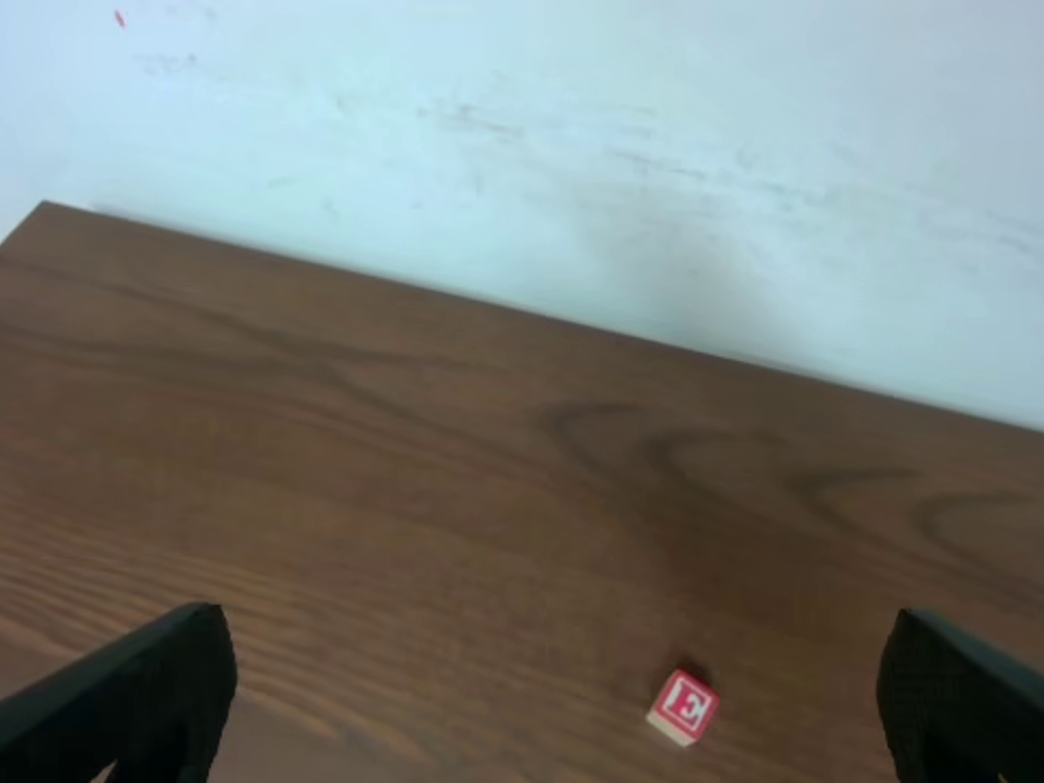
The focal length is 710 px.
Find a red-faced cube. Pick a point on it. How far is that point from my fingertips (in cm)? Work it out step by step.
Where the fingertips would meet: at (544, 642), depth ≈ 9.5 cm
Red-faced cube: at (684, 707), depth ≈ 41.9 cm
Ahead = object depth - fingertip depth = 41.9 - 9.5 = 32.4 cm
Right of the fingertips ≈ 8.0 cm
Down from the fingertips ≈ 15.4 cm
Total distance = sqrt(ahead^2 + right^2 + down^2) = sqrt(32.4^2 + 8.0^2 + 15.4^2) = 36.8 cm
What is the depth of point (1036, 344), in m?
0.544
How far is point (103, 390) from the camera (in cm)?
54.9
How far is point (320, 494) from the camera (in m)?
0.513
